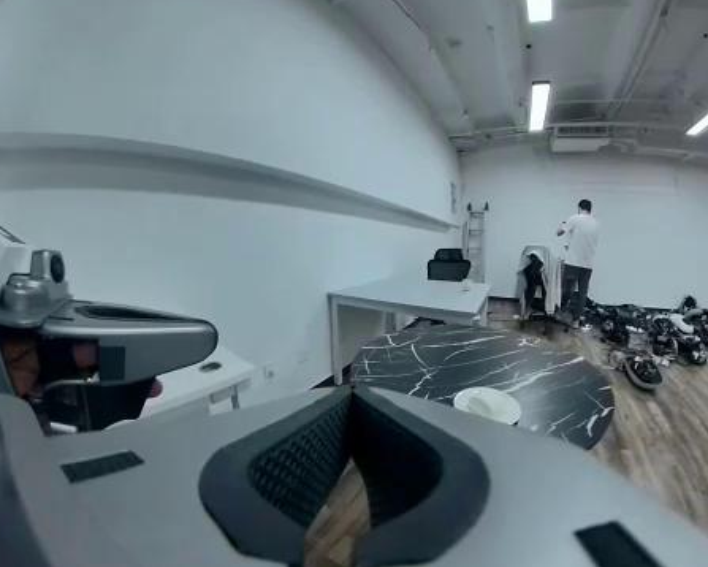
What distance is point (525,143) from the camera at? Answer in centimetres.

Close to 345.7 cm.

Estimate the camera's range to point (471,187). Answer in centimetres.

Approximately 421.3 cm.

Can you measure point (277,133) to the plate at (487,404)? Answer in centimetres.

I'd say 136.1 cm.

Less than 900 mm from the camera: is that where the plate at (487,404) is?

Yes.

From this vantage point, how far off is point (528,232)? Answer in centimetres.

It's roughly 368.6 cm from the lens.

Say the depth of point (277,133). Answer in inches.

I'd say 41.0 in.

